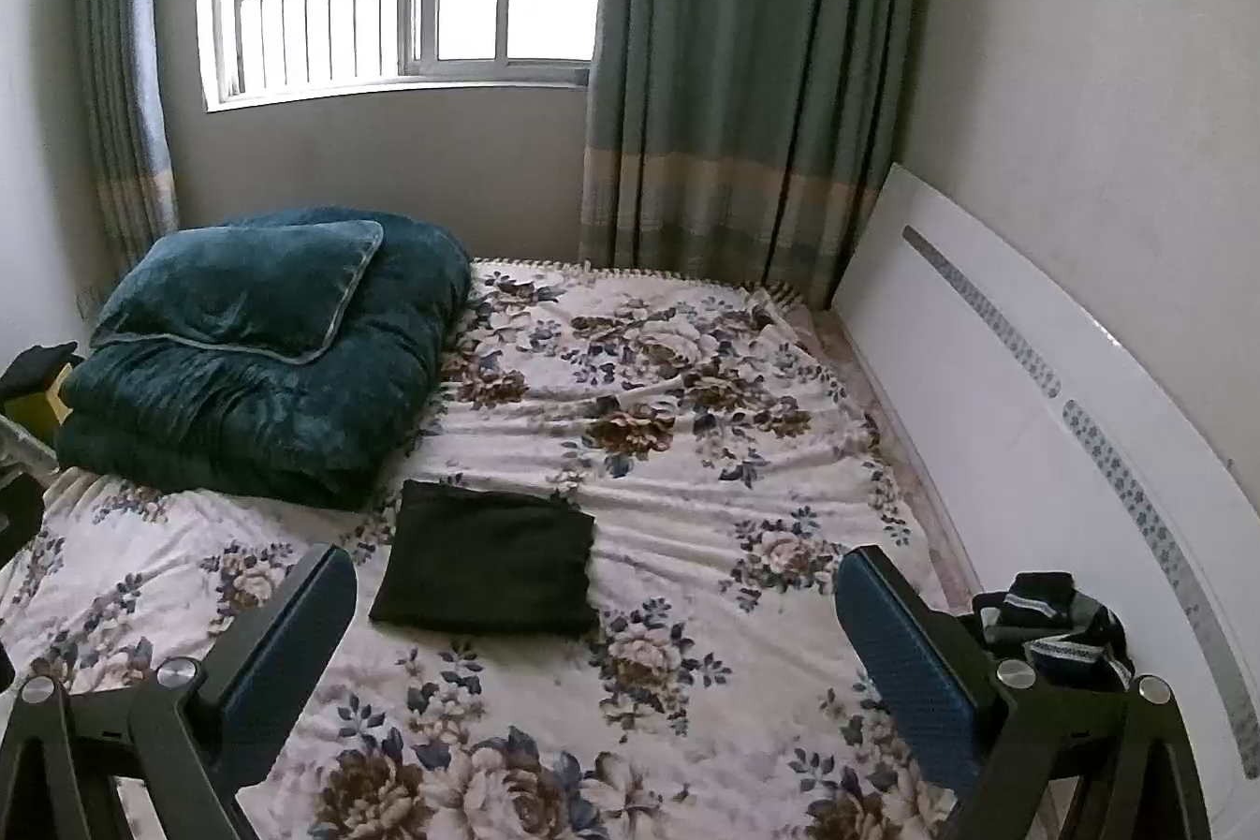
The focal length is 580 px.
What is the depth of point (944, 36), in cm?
116.9
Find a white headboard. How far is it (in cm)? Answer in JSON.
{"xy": [1058, 459], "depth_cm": 79.7}
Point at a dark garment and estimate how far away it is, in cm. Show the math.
Location: (476, 560)
Edges: (391, 551), (587, 576)
Span in the image = √((587 − 391)² + (576 − 551)²) = 198 px
Real span ≈ 30.7 cm
Distance = focal length × real span / span in the image = 580 × 30.7 / 198 = 89.9 cm
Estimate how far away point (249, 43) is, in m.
1.736
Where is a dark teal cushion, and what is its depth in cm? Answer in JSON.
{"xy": [272, 290], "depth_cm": 109.2}
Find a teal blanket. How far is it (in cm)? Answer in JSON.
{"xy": [174, 417], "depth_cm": 96.1}
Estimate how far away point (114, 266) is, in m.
2.004
